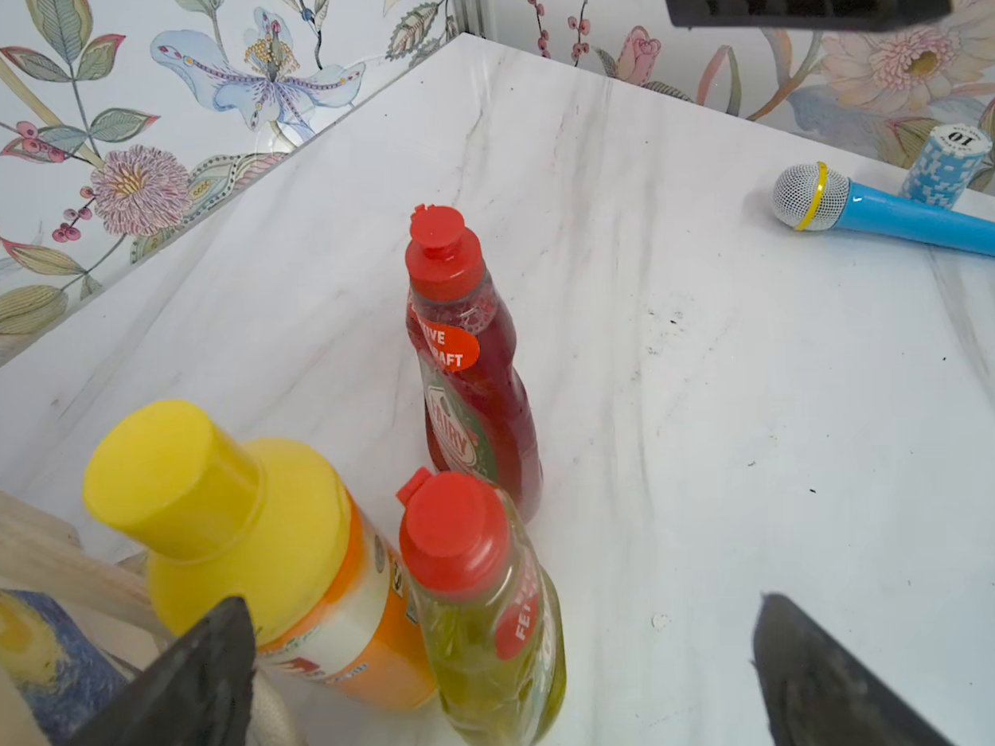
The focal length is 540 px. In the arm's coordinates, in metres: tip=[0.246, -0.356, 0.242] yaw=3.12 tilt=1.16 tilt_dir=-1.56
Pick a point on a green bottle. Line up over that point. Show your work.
Green bottle: pixel (494, 628)
Going straight down, the gripper lands at: (532, 706)
Error right in the image ≈ -0.009 m
Error up in the image ≈ 0.014 m
Image right, in the arm's axes = (cos(yaw), sin(yaw)) = (cos(3.12), sin(3.12)) = (-1.000, 0.022)
Image up, in the arm's axes = (-sin(yaw), cos(yaw)) = (-0.022, -1.000)
Move = error right × image right + error up × image up = -0.009 × (-1.000, 0.022) + 0.014 × (-0.022, -1.000) = (0.009, -0.014) m
Goal = tip + move = (0.246, -0.356) + (0.009, -0.014) = (0.255, -0.370) m
Length of the move = √(0.009² + (-0.014)²) = 0.017 m
Lined up before moving (within 0.02 m)? 0.017 < 0.02, so yes
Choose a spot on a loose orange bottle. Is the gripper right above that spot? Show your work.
Loose orange bottle: pixel (279, 554)
Going straight down, the gripper lands at: (532, 706)
Error right in the image ≈ -0.060 m
Error up in the image ≈ 0.023 m
Image right, in the arm's axes = (cos(yaw), sin(yaw)) = (cos(3.12), sin(3.12)) = (-1.000, 0.022)
Image up, in the arm's axes = (-sin(yaw), cos(yaw)) = (-0.022, -1.000)
Move = error right × image right + error up × image up = -0.060 × (-1.000, 0.022) + 0.023 × (-0.022, -1.000) = (0.059, -0.024) m
Goal = tip + move = (0.246, -0.356) + (0.059, -0.024) = (0.305, -0.380) m
Length of the move = √(0.059² + (-0.024)²) = 0.064 m
Lined up (within 0.02 m)? 0.064 ≥ 0.02, so no
